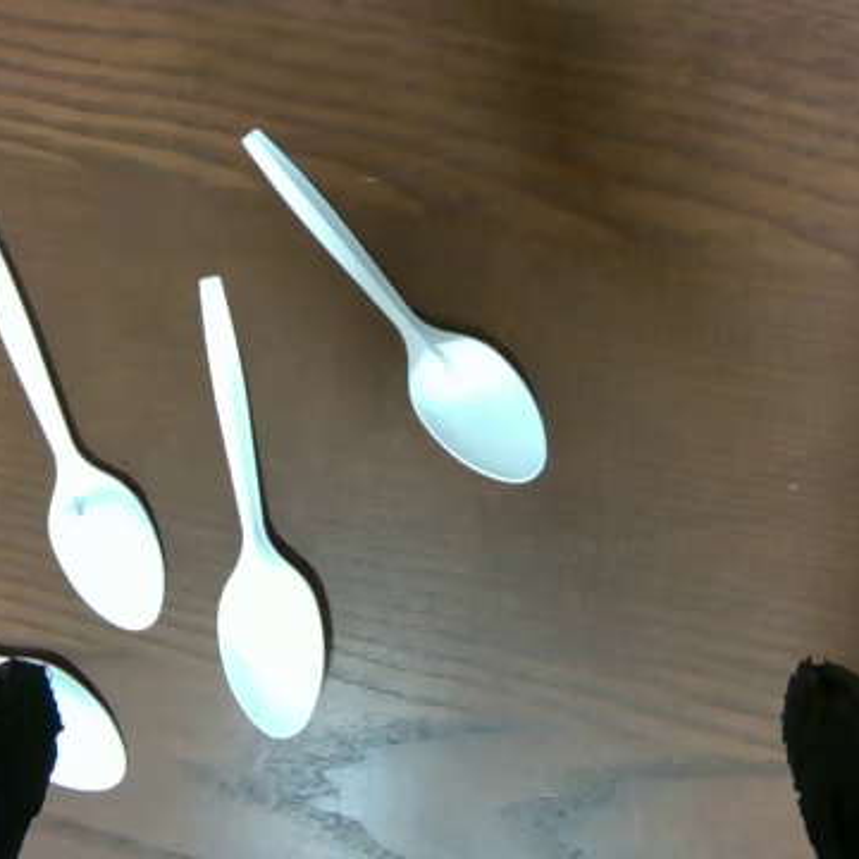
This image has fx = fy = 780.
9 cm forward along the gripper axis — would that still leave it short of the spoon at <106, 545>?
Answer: Yes
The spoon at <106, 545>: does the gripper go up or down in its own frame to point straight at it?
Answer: Down
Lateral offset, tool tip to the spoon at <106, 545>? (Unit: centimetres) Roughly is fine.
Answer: Left 11 cm
